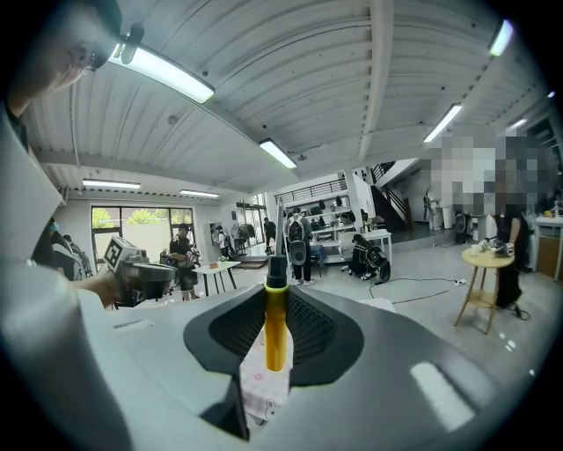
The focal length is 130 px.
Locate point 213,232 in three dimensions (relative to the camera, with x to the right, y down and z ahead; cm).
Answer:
(-258.1, 35.7, 502.1)

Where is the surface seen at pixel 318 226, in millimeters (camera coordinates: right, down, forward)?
(1094, 97, 3472)

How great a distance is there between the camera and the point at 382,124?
1794 millimetres

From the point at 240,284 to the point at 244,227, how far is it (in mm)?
2626

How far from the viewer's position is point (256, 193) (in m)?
4.747

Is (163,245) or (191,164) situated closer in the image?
(191,164)

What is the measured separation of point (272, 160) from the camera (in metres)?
3.034

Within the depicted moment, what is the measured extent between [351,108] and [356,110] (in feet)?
0.377

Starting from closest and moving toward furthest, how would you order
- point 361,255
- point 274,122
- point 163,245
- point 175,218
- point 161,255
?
point 274,122
point 361,255
point 161,255
point 163,245
point 175,218

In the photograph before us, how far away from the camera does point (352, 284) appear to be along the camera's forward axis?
2161mm

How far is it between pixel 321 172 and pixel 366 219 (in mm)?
2078

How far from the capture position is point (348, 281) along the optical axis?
2327mm

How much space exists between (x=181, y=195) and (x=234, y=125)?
4221 mm

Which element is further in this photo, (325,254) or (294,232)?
(325,254)

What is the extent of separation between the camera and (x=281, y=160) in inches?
92.03

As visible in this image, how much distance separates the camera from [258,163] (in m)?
3.054

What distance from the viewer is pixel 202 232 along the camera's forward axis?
483.9cm
